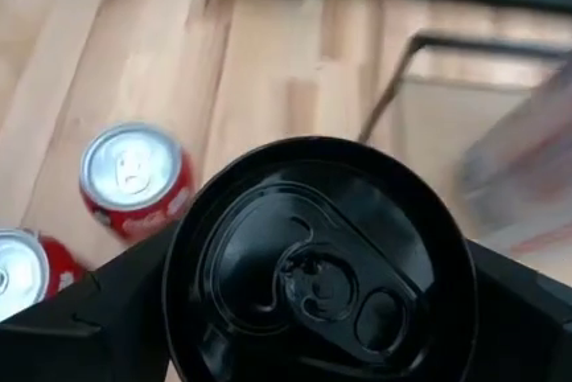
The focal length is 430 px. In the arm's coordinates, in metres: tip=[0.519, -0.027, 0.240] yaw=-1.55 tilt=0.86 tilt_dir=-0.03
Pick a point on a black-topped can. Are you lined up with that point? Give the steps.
Black-topped can: pixel (321, 268)
Going straight down, the gripper lands at: (304, 234)
Error right in the picture ≈ -0.001 m
Error up in the picture ≈ -0.015 m
Picture right, in the arm's axes = (cos(yaw), sin(yaw)) = (cos(-1.55), sin(-1.55)) = (0.021, -1.000)
Picture up, in the arm's axes = (-sin(yaw), cos(yaw)) = (1.000, 0.021)
Move = error right · picture right + error up · picture up = -0.001 · (0.021, -1.000) + (-0.015) · (1.000, 0.021) = (-0.015, 0.001) m
Goal = tip + move = (0.519, -0.027) + (-0.015, 0.001) = (0.504, -0.026) m
Length of the move = √((-0.015)² + 0.001²) = 0.015 m
Lined up (within 0.02 m)? 0.015 < 0.02, so yes
